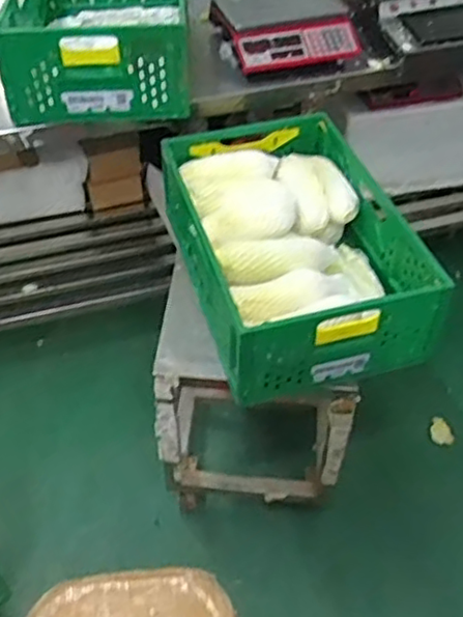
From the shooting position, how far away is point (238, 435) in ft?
6.025

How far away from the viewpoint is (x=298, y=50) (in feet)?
4.946

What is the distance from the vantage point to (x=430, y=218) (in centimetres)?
199.9

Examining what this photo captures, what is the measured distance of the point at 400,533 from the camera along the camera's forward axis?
1.605m

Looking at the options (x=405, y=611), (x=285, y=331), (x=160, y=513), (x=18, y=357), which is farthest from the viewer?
(x=18, y=357)

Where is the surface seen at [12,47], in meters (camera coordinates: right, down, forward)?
(-0.434, -0.518, 1.307)

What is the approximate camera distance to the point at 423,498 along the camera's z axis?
165.6cm

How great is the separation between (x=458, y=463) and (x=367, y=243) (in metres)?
0.679

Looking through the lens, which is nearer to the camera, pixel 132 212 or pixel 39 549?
pixel 39 549

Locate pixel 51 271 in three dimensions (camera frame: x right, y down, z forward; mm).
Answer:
(-592, -123, 2202)

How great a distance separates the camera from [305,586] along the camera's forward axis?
61.04 inches

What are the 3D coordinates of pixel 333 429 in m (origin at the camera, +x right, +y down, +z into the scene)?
(0.200, 0.238, 1.360)

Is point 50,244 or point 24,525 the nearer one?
point 24,525

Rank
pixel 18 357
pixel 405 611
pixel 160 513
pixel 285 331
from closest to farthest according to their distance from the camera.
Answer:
pixel 285 331, pixel 405 611, pixel 160 513, pixel 18 357

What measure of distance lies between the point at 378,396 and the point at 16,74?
1.145m

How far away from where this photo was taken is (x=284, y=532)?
5.214 feet

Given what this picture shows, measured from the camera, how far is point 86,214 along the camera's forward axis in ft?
7.073

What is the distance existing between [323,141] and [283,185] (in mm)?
173

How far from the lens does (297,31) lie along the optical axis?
4.922ft

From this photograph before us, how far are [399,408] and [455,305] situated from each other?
1.330ft

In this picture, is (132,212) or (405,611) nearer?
(405,611)

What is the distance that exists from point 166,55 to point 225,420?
3.115ft

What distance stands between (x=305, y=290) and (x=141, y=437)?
0.912 metres
